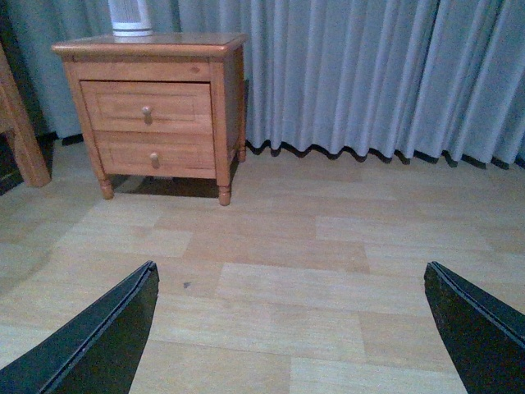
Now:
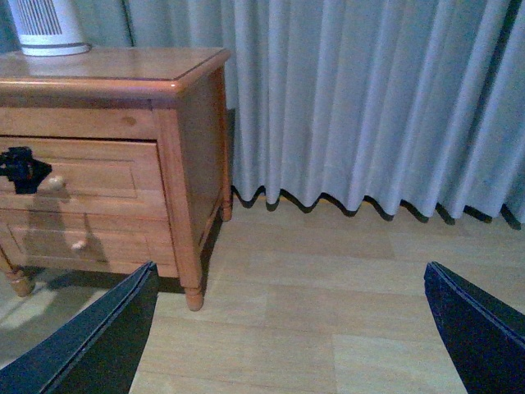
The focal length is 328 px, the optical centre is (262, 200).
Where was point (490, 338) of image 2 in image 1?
on the gripper
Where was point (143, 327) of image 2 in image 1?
on the gripper
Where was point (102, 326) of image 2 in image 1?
on the gripper
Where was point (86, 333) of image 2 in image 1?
on the gripper
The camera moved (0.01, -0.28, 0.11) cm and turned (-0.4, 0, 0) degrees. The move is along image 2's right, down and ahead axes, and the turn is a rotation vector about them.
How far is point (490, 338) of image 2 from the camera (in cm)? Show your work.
In image 1: it moves with the camera, so can't triangulate
Depth ≈ 7.5 cm
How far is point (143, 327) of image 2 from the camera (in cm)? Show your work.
In image 1: it moves with the camera, so can't triangulate
Depth ≈ 9.0 cm
